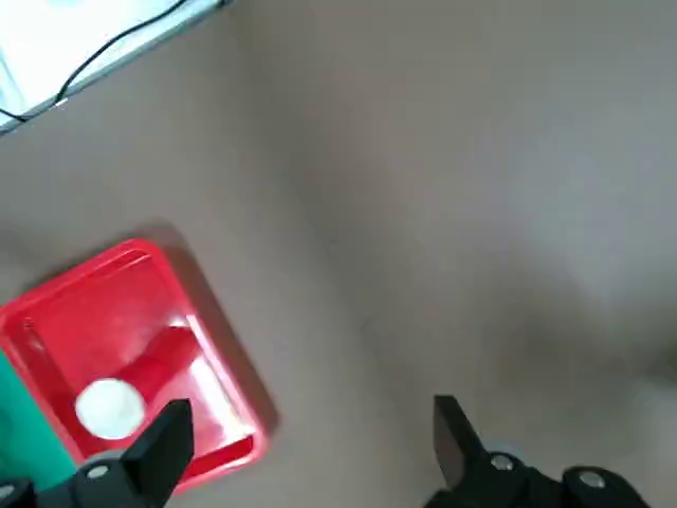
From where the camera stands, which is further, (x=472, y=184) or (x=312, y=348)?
(x=312, y=348)

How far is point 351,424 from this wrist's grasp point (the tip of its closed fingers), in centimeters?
44.8

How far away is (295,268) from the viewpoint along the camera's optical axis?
0.530 m

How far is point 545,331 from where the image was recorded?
52.6 centimetres

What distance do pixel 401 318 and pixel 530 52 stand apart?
35.1 centimetres

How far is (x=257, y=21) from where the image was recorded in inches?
18.84

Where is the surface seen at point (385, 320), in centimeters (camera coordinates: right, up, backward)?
(6.0, -8.4, -53.5)

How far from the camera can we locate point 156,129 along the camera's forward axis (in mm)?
508

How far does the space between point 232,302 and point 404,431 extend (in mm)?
294

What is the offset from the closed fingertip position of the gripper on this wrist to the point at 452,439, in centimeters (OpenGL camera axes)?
(3.9, 0.4, 4.4)

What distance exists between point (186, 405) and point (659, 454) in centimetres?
66.7

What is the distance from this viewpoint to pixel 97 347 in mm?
564

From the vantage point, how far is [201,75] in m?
0.493

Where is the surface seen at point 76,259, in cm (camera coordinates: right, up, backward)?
(-35.3, -0.5, -54.5)

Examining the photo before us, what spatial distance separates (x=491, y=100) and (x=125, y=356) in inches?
22.86

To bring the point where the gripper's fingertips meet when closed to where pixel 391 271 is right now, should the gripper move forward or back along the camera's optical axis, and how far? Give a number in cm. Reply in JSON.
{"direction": "forward", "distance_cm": 36.8}

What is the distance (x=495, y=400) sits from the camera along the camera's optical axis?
54.6 cm

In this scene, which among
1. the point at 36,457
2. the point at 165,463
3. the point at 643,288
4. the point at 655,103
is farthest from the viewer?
the point at 36,457

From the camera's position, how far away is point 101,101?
50.6cm

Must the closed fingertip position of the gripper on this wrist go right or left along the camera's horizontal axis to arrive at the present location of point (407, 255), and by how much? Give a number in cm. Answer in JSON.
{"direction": "right", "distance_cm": 9.4}

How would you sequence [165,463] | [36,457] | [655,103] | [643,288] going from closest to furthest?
[165,463]
[655,103]
[643,288]
[36,457]

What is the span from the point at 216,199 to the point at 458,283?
1.068 feet

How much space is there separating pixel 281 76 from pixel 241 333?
331mm

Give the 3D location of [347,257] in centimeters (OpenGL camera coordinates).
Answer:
(1.0, -0.2, -52.3)

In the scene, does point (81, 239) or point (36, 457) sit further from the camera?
point (36, 457)

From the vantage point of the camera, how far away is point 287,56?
48.4 cm

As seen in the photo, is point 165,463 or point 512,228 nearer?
point 165,463
